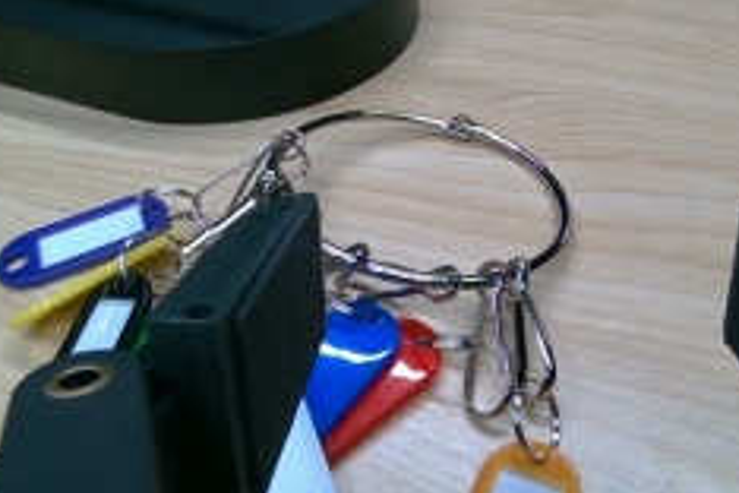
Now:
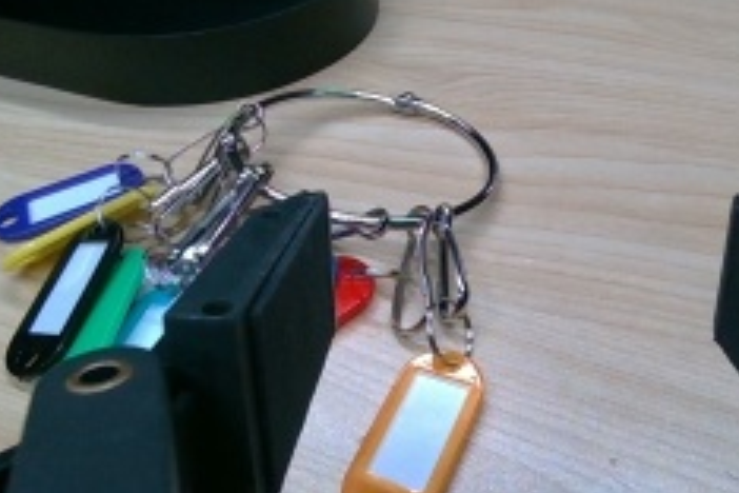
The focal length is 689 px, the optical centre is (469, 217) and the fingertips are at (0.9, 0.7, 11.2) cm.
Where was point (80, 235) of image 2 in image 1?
[101, 288]
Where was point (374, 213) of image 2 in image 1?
[441, 270]
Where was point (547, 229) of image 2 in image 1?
[631, 283]
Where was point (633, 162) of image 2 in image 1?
[718, 202]
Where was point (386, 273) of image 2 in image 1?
[458, 342]
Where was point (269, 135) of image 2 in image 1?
[311, 166]
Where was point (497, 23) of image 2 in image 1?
[550, 33]
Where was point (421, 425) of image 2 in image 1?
out of view
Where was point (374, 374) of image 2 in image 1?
[449, 468]
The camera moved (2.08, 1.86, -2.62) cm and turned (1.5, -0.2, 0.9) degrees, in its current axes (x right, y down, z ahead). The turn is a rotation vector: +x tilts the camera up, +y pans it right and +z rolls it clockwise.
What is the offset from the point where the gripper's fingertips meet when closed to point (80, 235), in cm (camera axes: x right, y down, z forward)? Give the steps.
Match in image 1: (101, 288)
Lens distortion: small
With the camera's turn undone = (101, 288) rotated by (-1.5, 0.2, -0.9) degrees = (104, 312)
Shift in y = 312 − 235 = 77 px
Pixels from centre = 312 − 217 = 95 px
Depth = (focal length × move down − pixels from centre × move ahead) / shift = (689 × 1.86 − 95 × (-2.62)) / 77 = (1281.54 − (-248.9)) / 77 = 1530.44 / 77 = 19.9 cm
Right of the camera = (x − centre x) × depth / focal length = (80 − 469) × 19.9 / 689 = -11.2 cm
Down from the camera = (y − centre y) × depth / focal length = (235 − 217) × 19.9 / 689 = 0.5 cm
Offset = (right, down, depth) − fingertips = (-11.2, 0.5, 19.9) − (0.9, 0.7, 11.2) = (-12.1, -0.2, 8.7) cm
Between the fingers? no
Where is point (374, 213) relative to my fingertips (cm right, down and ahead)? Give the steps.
Match in image 1: (441, 270)
Lens distortion: small
With the camera's turn undone = (441, 270) rotated by (-1.5, 0.2, -0.9) degrees = (444, 289)
Shift in y = 289 − 213 = 76 px
Pixels from centre = 289 − 217 = 72 px
Depth = (focal length × move down − pixels from centre × move ahead) / shift = (689 × 1.86 − 72 × (-2.62)) / 76 = (1281.54 − (-188.64)) / 76 = 1470.18 / 76 = 19.3 cm
Right of the camera = (x − centre x) × depth / focal length = (374 − 469) × 19.3 / 689 = -2.7 cm
Down from the camera = (y − centre y) × depth / focal length = (213 − 217) × 19.3 / 689 = -0.1 cm
Offset = (right, down, depth) − fingertips = (-2.7, -0.1, 19.3) − (0.9, 0.7, 11.2) = (-3.6, -0.8, 8.1) cm
Between the fingers? no
